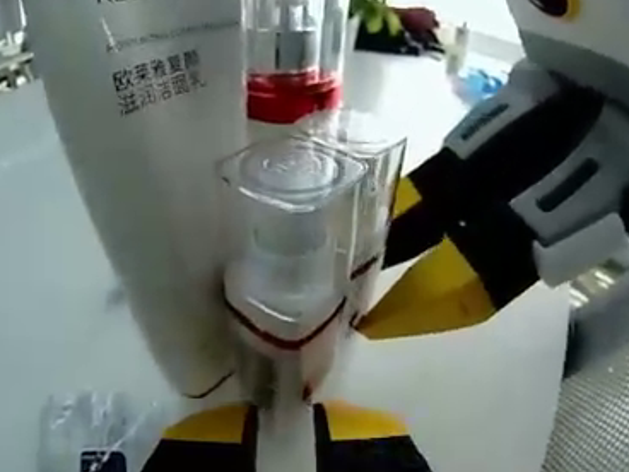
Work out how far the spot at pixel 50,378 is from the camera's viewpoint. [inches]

5.5 in.

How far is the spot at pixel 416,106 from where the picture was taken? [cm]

53.5 cm.

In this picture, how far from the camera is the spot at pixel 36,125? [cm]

41.9 cm.

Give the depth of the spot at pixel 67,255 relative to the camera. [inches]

8.3 in.

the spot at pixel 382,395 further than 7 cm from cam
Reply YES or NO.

YES.

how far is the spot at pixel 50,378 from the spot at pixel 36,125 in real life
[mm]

474 mm.

